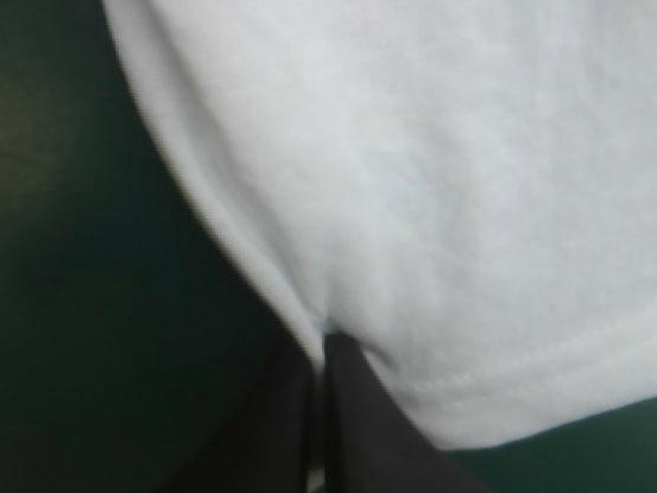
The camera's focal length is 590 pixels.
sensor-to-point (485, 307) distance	120 mm
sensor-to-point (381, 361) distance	121 mm
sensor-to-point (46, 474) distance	120 mm
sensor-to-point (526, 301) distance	122 mm
